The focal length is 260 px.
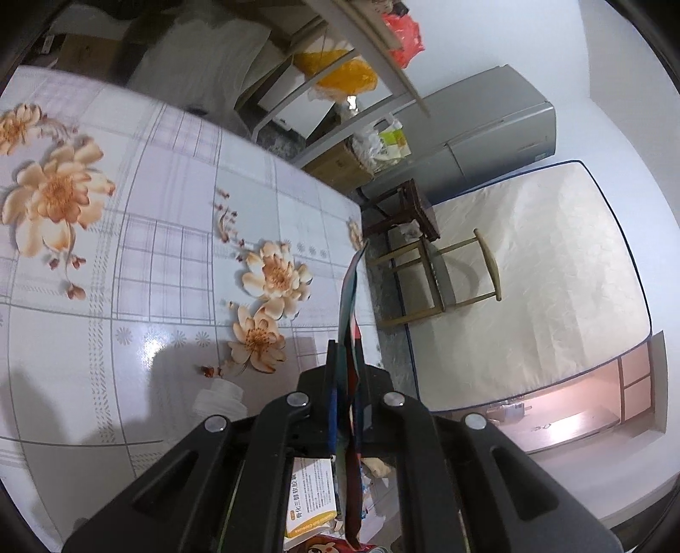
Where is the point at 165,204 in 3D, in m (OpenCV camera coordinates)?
(-0.174, -0.081, 0.209)

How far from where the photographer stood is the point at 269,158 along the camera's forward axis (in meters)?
0.365

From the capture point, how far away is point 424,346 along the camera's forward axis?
5.424 ft

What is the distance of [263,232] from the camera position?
313mm

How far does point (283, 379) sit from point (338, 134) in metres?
0.621

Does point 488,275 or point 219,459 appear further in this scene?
point 488,275

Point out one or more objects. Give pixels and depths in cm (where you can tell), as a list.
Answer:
- red snack bag (348, 306)
- wooden chair (441, 277): 132.5 cm
- table (141, 255): 18.0 cm

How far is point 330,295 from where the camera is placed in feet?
1.255

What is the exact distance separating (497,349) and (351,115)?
1.683m

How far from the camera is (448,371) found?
5.009ft

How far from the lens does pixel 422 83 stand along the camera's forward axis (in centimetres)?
148.0

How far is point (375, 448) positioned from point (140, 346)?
193 mm

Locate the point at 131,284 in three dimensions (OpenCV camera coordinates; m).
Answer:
(-0.172, -0.001, 0.167)

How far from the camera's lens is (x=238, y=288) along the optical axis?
0.260 metres

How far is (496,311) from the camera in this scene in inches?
56.43

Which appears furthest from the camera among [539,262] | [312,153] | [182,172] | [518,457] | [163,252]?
[539,262]

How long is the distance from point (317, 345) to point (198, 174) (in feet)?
0.840

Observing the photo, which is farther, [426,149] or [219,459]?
[426,149]
